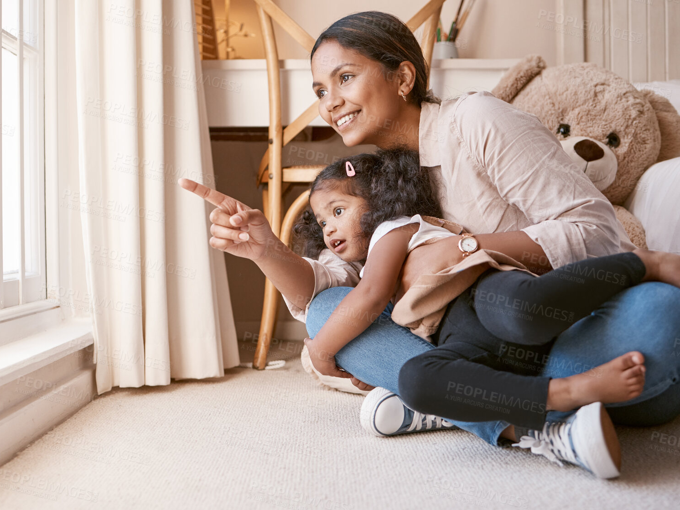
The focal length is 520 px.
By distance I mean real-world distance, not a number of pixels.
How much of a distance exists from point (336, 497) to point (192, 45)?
111cm

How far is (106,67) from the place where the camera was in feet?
3.87

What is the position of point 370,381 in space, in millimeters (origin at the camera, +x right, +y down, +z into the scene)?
(55, 231, 952)

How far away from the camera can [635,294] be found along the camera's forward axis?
2.31 feet

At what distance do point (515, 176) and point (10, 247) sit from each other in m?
1.05

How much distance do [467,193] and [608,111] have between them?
0.68 metres

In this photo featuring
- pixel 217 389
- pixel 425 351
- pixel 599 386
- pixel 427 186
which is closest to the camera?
pixel 599 386

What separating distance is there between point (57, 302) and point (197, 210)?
39 centimetres

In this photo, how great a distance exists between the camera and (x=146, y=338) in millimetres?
1209

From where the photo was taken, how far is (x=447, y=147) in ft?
3.08

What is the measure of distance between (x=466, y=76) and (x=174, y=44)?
82 cm

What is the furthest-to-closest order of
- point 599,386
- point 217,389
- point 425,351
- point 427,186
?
point 217,389 > point 427,186 > point 425,351 > point 599,386

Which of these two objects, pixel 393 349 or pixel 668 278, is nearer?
pixel 668 278

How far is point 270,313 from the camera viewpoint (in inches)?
58.2

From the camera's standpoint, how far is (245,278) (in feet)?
6.26

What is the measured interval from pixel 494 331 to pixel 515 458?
0.21m

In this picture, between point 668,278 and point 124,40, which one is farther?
point 124,40

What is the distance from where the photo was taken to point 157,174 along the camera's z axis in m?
1.21

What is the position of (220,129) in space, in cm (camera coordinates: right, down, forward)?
(-41, -42, 176)

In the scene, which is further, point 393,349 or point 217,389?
point 217,389

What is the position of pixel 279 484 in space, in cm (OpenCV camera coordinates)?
(-9, 32, 73)

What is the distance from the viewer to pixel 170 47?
1301 mm

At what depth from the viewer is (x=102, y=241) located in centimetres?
117
